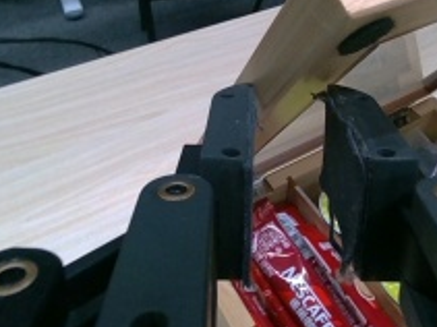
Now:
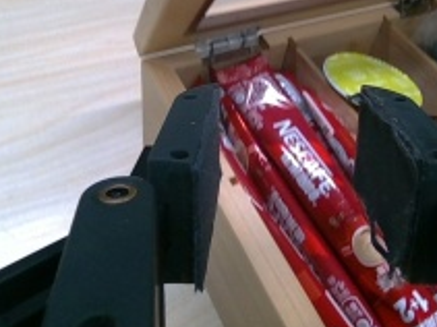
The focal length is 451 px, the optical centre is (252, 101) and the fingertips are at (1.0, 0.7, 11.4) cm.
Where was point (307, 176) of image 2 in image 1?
[311, 319]
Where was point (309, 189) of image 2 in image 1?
out of view
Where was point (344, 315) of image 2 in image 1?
out of view
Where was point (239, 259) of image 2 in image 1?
out of view
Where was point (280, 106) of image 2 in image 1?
[285, 254]
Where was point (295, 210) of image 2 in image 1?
out of view
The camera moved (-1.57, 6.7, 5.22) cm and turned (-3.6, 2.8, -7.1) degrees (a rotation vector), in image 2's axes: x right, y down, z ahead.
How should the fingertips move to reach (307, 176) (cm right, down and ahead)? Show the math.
Same point in image 1: (311, 319)
Lens distortion: small
Without the rotation = (311, 319) rotated by (3.6, -2.8, 7.1) degrees = (263, 288)
Disparity in y = 288 - 176 = 112 px
Pixels from centre = 288 - 101 = 187 px
Depth = (focal length * move down - pixels from centre * move ahead) / disparity = (451 * 6.7 - 187 * 5.22) / 112 = (3021.7 - 976.14) / 112 = 2045.56 / 112 = 18.3 cm
Right of the camera = (x - centre x) * depth / focal length = (307 - 252) * 18.3 / 451 = 2.2 cm
Down from the camera = (y - centre y) * depth / focal length = (176 - 101) * 18.3 / 451 = 3.0 cm
Offset = (right, down, depth) - fingertips = (2.2, 3.0, 18.3) - (1.0, 0.7, 11.4) = (1.2, 2.3, 6.9) cm
Is that point where the fingertips would close? no
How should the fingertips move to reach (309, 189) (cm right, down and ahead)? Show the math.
Same point in image 1: out of view, so can't triangulate
Estimated depth ~ 17.5 cm
Right of the camera = (x - centre x) * depth / focal length = (309 - 252) * 17.5 / 451 = 2.2 cm
Down from the camera = (y - centre y) * depth / focal length = (189 - 101) * 17.5 / 451 = 3.4 cm
Offset = (right, down, depth) - fingertips = (2.2, 3.4, 17.5) - (1.0, 0.7, 11.4) = (1.2, 2.7, 6.1) cm
Is that point where the fingertips would close? no
